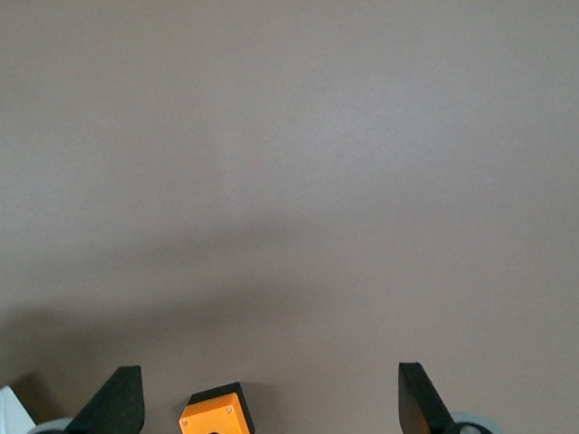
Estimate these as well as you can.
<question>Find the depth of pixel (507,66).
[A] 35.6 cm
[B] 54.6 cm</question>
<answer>[B]</answer>
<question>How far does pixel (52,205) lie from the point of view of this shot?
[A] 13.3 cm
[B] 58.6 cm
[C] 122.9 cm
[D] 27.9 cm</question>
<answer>[B]</answer>
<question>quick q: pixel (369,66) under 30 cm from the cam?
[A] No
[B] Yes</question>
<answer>[A]</answer>
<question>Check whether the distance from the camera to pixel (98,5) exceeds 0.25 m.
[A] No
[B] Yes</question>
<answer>[B]</answer>
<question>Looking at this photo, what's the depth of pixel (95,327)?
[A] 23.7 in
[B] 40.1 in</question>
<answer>[A]</answer>
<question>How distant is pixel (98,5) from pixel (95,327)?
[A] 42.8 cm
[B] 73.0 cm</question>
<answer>[A]</answer>
